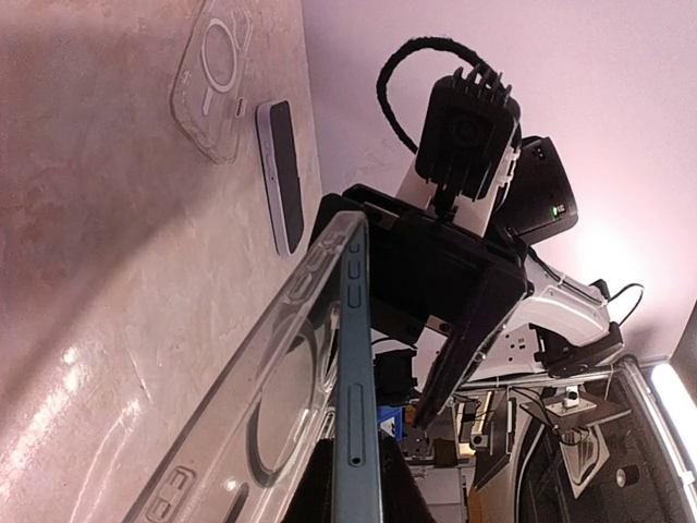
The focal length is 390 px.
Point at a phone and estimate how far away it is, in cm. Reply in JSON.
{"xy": [274, 124], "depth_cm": 32.3}
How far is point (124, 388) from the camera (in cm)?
14.2
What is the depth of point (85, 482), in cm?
10.7
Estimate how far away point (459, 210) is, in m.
0.190
